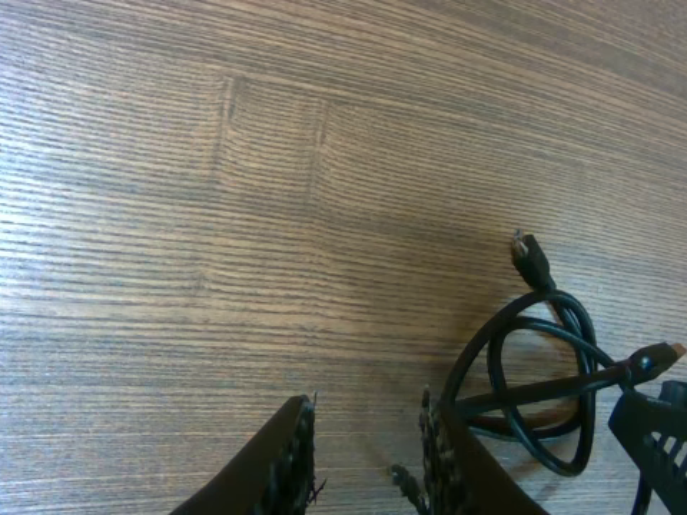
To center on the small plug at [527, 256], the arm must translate right.
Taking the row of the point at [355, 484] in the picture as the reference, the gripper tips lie above it.
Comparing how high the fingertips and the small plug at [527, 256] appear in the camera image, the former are lower.
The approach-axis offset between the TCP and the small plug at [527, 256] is 4.9 inches.
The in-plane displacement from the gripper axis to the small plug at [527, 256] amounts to 2.8 inches to the right and 0.9 inches down.
